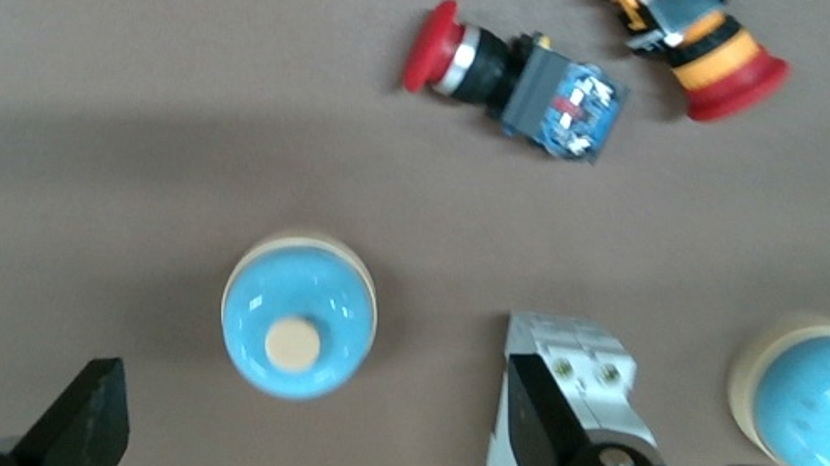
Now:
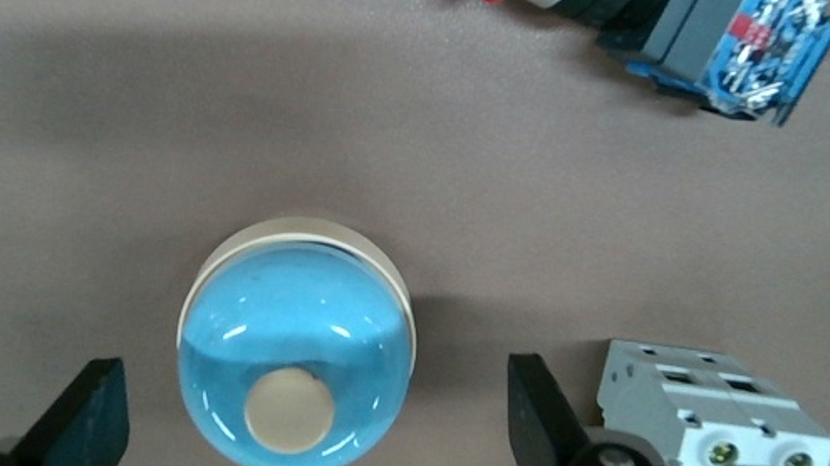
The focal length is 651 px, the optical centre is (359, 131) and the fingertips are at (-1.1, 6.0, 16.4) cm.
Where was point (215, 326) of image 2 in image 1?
[246, 295]
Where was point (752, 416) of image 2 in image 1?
[584, 348]
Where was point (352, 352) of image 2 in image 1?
[334, 311]
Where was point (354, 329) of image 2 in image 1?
[334, 296]
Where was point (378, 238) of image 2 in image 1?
[352, 244]
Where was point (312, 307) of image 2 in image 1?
[308, 283]
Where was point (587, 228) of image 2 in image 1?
[488, 233]
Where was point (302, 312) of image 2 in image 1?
[302, 286]
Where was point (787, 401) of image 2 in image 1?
[614, 343]
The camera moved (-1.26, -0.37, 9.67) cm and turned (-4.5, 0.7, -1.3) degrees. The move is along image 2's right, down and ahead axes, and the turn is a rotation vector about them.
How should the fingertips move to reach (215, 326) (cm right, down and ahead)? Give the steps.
In image 1: (246, 295)
Lens distortion: small
With the camera's turn undone = (246, 295) rotated by (4.5, -0.7, 1.3) degrees = (237, 239)
Parallax in y = 239 − 326 = -87 px
Pixels from centre = 239 − 131 = 108 px
Depth = (focal length × move down − pixels from centre × move ahead) / parallax = (651 × (-0.37) − 108 × 9.67) / (-87) = (-240.87 − 1044.36) / (-87) = -1285.23 / (-87) = 14.8 cm
Right of the camera = (x − centre x) × depth / focal length = (215 − 359) × 14.8 / 651 = -3.3 cm
Down from the camera = (y − centre y) × depth / focal length = (326 − 131) × 14.8 / 651 = 4.4 cm
Offset = (right, down, depth) − fingertips = (-3.3, 4.4, 14.8) − (-1.1, 6.0, 16.4) = (-2.2, -1.6, -1.6) cm
Is that point where the fingertips would close? maybe
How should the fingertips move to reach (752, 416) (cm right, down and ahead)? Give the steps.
In image 1: (584, 348)
Lens distortion: small
With the camera's turn undone = (584, 348) rotated by (4.5, -0.7, 1.3) degrees = (566, 297)
Parallax in x = 566 − 752 = -186 px
Pixels from centre = 566 − 359 = 207 px
Depth = (focal length × move right − pixels from centre × move ahead) / parallax = (651 × (-1.26) − 207 × 9.67) / (-186) = (-820.26 − 2001.69) / (-186) = -2821.95 / (-186) = 15.2 cm
Right of the camera = (x − centre x) × depth / focal length = (752 − 359) × 15.2 / 651 = 9.2 cm
Down from the camera = (y − centre y) × depth / focal length = (416 − 131) × 15.2 / 651 = 6.7 cm
Offset = (right, down, depth) − fingertips = (9.2, 6.7, 15.2) − (-1.1, 6.0, 16.4) = (10.3, 0.7, -1.2) cm
Is that point where the fingertips would close? no
